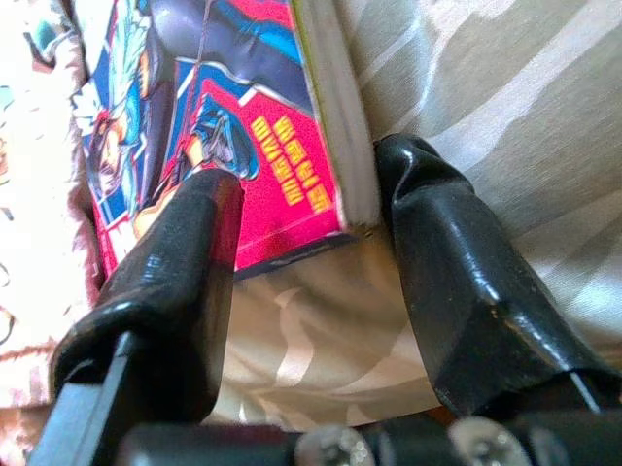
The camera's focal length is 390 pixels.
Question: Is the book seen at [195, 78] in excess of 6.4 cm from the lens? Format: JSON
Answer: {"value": true}

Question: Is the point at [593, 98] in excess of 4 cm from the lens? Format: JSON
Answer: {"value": true}

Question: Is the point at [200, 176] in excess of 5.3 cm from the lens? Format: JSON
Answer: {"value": true}

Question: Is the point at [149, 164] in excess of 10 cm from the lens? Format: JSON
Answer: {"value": true}

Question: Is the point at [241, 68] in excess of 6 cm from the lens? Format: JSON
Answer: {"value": true}

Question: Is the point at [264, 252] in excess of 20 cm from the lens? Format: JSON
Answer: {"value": false}

